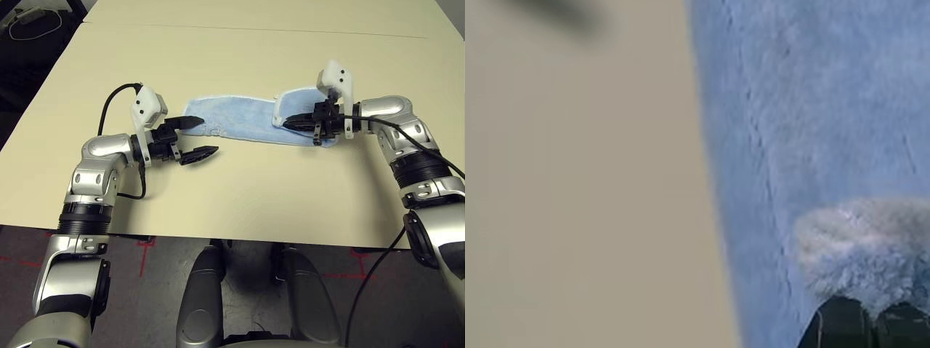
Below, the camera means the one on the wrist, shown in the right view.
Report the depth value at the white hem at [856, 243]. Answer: I'd estimate 12.8 centimetres.
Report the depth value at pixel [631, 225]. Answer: I'd estimate 17.1 centimetres.
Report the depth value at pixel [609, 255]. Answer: I'd estimate 16.7 centimetres.
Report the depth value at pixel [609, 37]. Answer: I'd estimate 21.3 centimetres.
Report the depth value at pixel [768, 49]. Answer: I'd estimate 18.8 centimetres.
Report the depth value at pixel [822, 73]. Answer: I'd estimate 18.0 centimetres.
